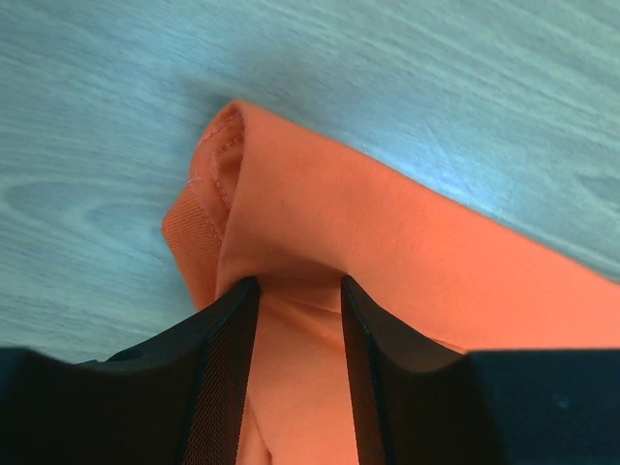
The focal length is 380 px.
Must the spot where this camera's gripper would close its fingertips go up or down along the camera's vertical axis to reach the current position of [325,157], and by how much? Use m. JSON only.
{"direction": "up", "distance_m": 0.046}

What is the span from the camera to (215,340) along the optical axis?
0.085 m

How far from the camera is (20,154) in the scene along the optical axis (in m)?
0.126

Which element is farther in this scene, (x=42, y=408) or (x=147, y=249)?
(x=147, y=249)

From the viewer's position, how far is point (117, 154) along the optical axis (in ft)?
0.433

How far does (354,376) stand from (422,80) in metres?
0.110

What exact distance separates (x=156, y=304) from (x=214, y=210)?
0.154ft

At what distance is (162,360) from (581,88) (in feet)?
0.611

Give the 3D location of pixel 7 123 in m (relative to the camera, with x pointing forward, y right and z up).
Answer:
(0.123, -0.100, 0.038)

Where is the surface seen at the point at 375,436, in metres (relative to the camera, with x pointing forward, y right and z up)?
(0.067, 0.011, -0.035)

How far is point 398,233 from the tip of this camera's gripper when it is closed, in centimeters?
4.5

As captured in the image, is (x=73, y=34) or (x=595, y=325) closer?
(x=73, y=34)

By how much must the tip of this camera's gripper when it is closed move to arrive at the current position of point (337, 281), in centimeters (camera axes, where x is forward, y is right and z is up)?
(0.8, 1.6, -0.2)

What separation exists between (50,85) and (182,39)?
0.149ft

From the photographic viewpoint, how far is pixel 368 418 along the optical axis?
78mm

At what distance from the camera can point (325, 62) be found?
136 millimetres

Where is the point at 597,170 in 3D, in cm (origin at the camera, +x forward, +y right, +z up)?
(17.0, 12.9, 3.0)

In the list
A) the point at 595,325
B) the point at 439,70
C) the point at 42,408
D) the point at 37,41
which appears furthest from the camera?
the point at 595,325

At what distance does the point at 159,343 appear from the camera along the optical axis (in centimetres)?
8.3

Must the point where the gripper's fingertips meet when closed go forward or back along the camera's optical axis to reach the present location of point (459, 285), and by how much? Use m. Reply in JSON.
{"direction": "forward", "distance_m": 0.022}

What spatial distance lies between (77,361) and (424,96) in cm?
17.4

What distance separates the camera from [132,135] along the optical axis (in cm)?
13.1

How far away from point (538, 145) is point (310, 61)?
0.340 feet

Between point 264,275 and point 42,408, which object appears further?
point 264,275

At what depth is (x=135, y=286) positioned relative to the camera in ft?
0.482

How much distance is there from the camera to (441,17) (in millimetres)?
138

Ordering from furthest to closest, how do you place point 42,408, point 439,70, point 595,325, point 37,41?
point 595,325, point 439,70, point 37,41, point 42,408
